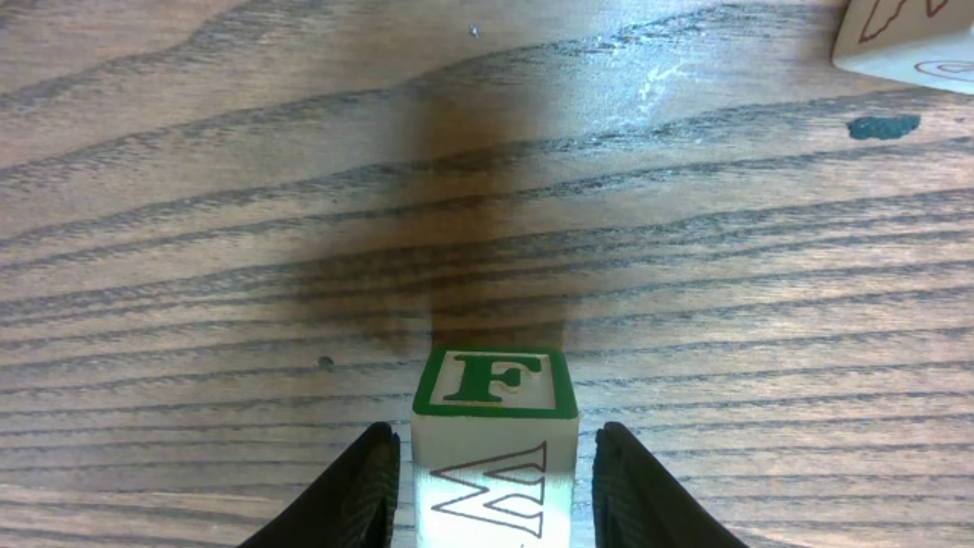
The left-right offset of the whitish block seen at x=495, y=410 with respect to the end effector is 0.2 cm right.
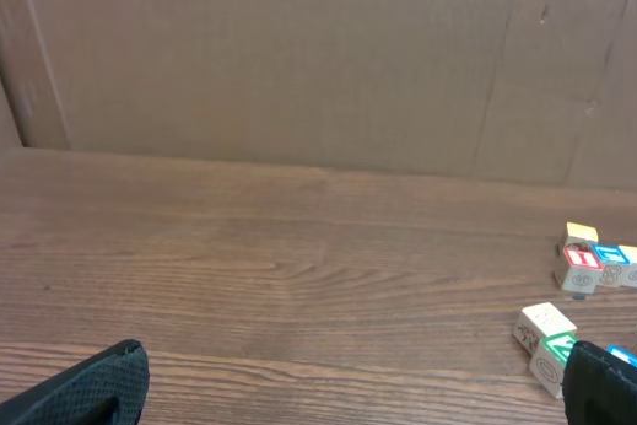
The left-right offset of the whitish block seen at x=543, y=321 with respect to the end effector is 15.1 cm right.
